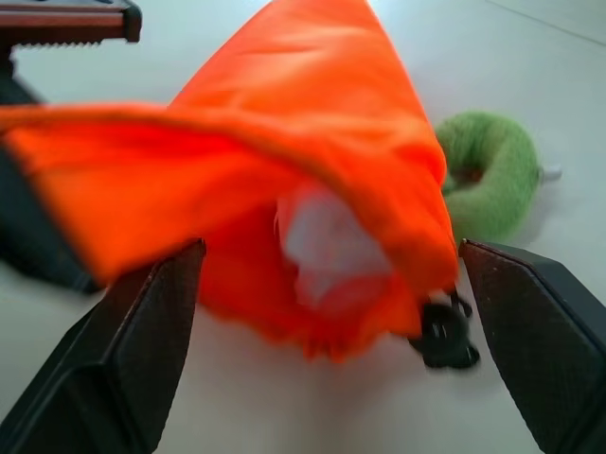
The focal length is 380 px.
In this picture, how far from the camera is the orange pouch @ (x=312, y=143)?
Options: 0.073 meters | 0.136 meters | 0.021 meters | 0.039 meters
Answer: 0.073 meters
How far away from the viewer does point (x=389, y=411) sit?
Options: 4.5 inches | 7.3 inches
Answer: 4.5 inches
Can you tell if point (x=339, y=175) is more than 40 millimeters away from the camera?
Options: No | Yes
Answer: Yes
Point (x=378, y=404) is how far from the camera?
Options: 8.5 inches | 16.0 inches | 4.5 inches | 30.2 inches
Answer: 4.5 inches
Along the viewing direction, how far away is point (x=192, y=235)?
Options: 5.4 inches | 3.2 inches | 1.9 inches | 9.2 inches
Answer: 3.2 inches
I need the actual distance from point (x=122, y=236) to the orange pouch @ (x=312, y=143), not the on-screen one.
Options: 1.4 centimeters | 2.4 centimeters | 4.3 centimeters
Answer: 4.3 centimeters
